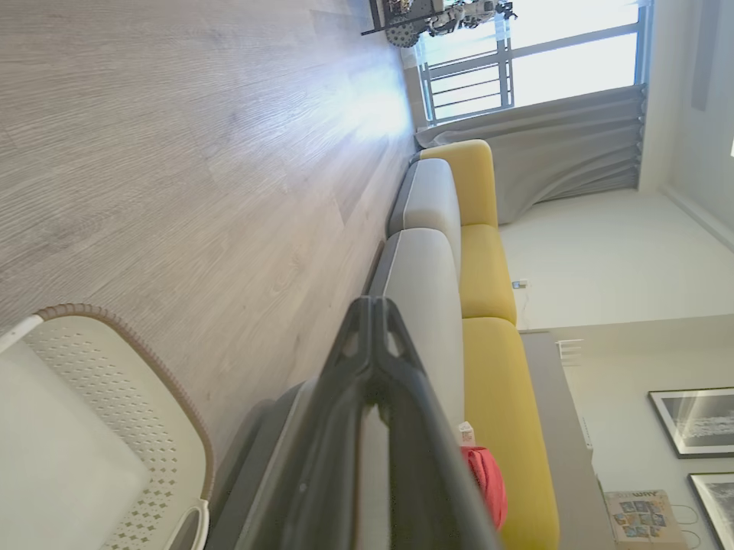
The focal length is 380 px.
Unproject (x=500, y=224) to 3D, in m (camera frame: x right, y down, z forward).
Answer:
(1.291, -0.489, 3.560)

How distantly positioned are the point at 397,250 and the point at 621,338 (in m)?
1.66

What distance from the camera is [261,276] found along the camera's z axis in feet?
2.90

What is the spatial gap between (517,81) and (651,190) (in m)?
1.74

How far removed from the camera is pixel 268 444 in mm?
697

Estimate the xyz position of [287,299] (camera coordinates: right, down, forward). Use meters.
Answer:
(-0.208, 0.062, 0.989)

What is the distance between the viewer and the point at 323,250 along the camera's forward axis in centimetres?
123.3

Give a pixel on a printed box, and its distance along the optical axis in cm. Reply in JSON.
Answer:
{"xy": [641, 517], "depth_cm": 149.4}

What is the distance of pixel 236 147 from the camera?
2.770 ft

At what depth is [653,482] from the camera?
1728mm

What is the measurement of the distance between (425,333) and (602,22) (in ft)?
11.62

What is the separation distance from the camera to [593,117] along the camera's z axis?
3276 millimetres

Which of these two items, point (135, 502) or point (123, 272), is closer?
point (135, 502)

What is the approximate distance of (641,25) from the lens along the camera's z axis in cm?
298.8

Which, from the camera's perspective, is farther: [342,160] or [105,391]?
[342,160]

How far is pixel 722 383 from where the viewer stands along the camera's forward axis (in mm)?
2045

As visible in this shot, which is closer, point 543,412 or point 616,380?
point 543,412

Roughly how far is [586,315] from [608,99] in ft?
7.22
